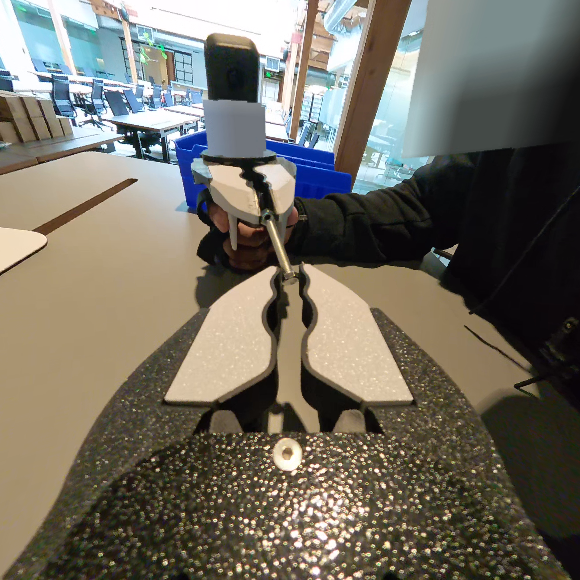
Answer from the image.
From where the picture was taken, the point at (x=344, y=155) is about 1620 mm away.
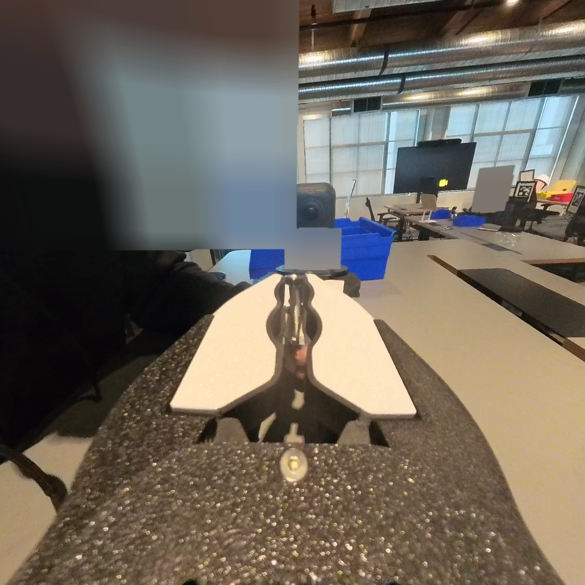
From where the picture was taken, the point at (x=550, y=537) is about 147 mm away.
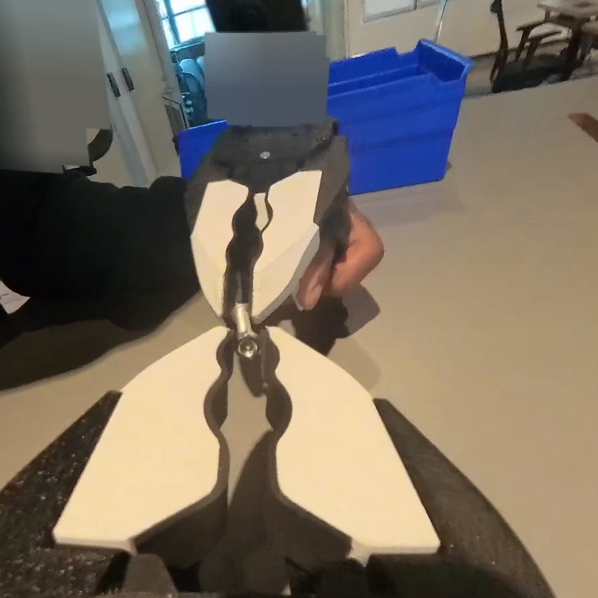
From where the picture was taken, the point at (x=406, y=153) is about 444 mm away.
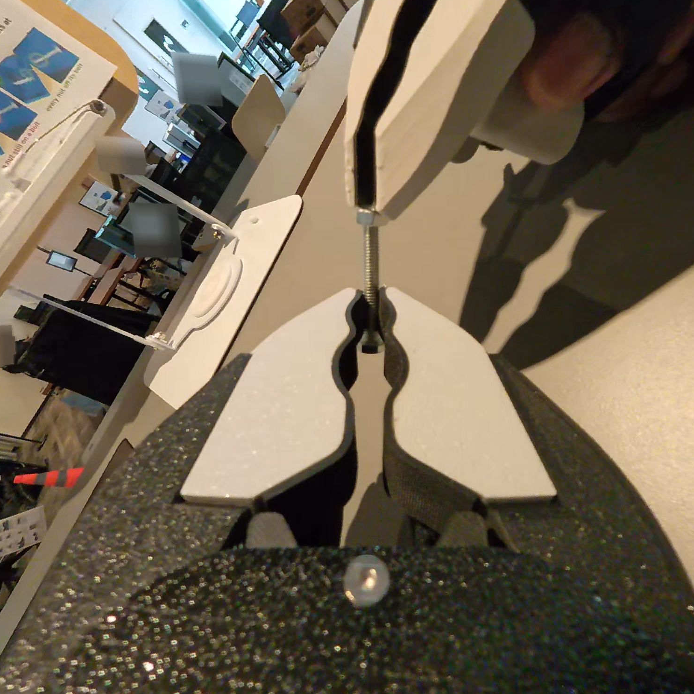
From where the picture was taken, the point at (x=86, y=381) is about 2328 mm away.
